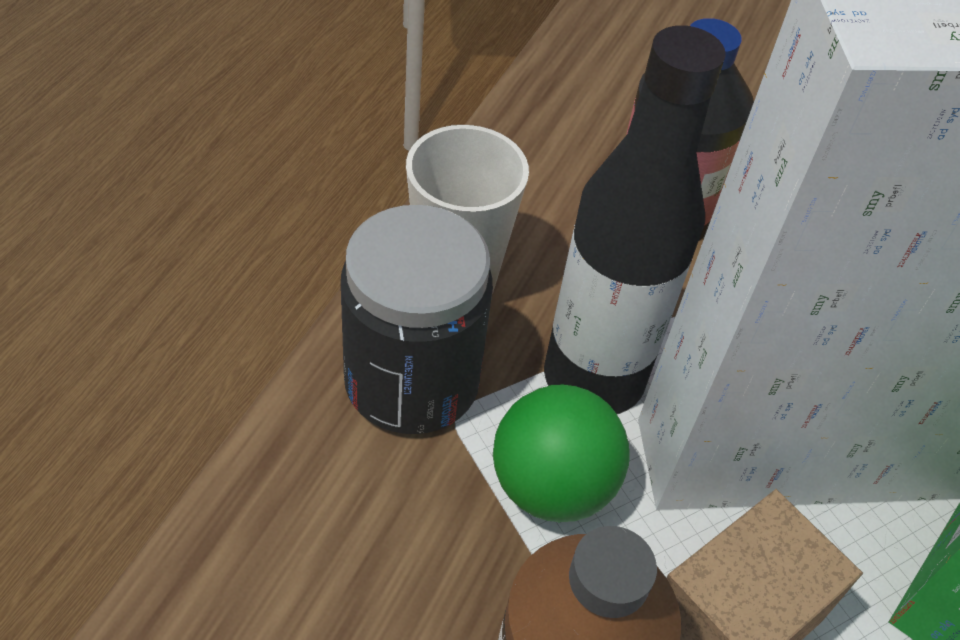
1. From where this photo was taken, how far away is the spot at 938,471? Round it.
Its depth is about 0.55m.
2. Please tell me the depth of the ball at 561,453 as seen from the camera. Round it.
Its depth is about 0.50m.
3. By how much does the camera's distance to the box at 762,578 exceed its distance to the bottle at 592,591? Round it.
About 0.10m.
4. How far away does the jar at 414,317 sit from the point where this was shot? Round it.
Roughly 0.50m from the viewpoint.
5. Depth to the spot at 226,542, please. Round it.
0.53m, roughly.
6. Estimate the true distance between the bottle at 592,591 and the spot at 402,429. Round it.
Estimated: 0.21m.
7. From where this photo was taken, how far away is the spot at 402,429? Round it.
Looks like 0.57m.
